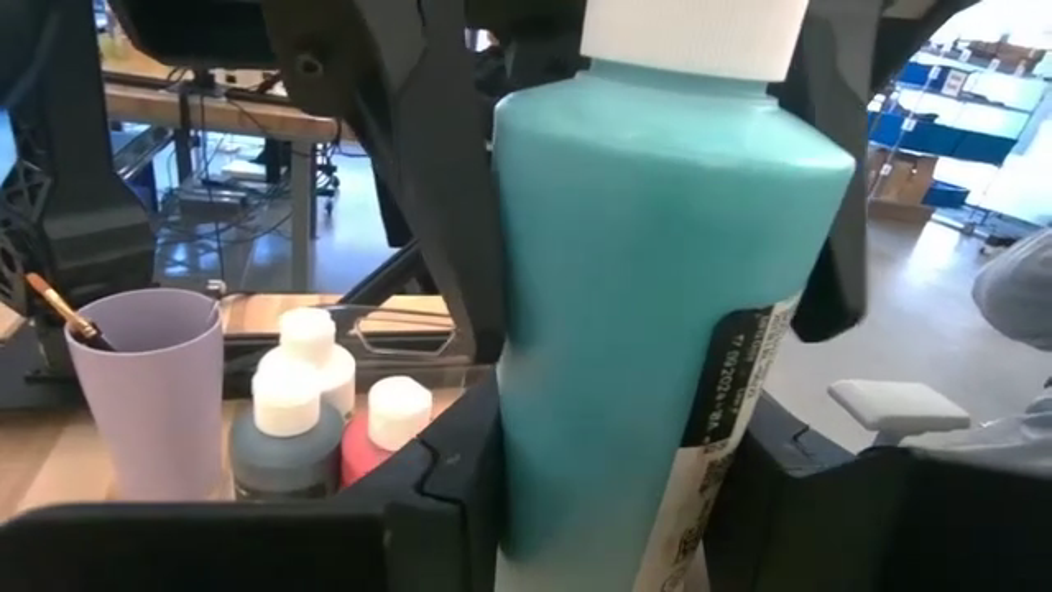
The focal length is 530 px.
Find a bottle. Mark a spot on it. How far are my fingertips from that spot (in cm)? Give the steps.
Where the fingertips would meet: pixel (578, 393), depth ≈ 11.0 cm
Bottle: pixel (674, 186), depth ≈ 5.6 cm
Forward = object depth - fingertip depth = 5.6 - 11.0 = -5.4 cm
Right of the fingertips ≈ 0.5 cm
Down from the fingertips ≈ -3.1 cm
Straight-line distance = sqrt(forward^2 + right^2 + down^2) = sqrt((-5.4)^2 + 0.5^2 + (-3.1)^2) = 6.2 cm
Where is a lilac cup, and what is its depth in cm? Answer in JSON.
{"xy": [152, 383], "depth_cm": 30.2}
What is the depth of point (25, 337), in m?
0.435
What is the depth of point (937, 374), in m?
2.752
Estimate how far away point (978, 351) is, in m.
3.115
